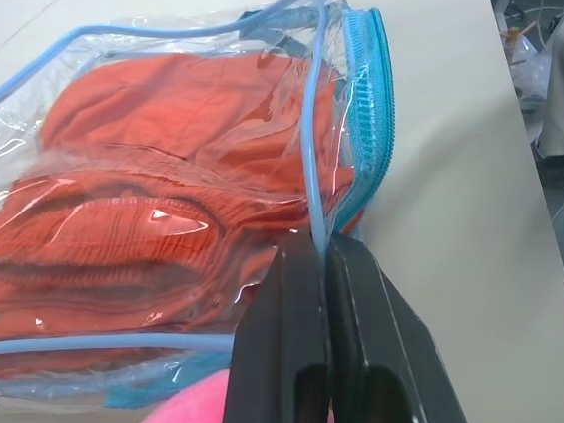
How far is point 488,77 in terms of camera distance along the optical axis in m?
0.302

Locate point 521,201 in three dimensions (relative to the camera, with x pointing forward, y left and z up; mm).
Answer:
(228, -142, 6)

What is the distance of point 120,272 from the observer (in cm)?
12.4

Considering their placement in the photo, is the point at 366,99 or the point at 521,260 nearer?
the point at 366,99

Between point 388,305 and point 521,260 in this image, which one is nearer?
point 388,305

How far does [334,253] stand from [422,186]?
16.9cm

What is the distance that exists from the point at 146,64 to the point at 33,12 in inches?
10.40

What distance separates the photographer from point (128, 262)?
0.123 m

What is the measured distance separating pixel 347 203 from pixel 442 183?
0.489ft

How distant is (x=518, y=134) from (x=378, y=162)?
0.217 metres

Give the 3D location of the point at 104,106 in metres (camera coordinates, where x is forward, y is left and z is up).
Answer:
(0.177, 0.079, 0.047)

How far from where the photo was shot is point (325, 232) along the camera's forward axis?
8.8cm

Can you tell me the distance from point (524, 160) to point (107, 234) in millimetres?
255

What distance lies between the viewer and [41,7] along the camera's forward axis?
14.90 inches

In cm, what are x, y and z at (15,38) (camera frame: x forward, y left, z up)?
(34.2, 22.8, 14.9)

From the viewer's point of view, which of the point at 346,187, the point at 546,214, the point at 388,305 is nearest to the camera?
the point at 388,305

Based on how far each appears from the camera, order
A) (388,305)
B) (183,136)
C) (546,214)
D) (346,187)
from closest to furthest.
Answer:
(388,305) → (346,187) → (183,136) → (546,214)

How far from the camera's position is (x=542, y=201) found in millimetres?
231

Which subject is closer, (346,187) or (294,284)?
(294,284)

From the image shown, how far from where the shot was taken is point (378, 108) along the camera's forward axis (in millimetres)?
114

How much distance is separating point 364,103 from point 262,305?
7.3cm

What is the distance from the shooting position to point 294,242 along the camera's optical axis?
82mm

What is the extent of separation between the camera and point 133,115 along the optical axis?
0.175 meters
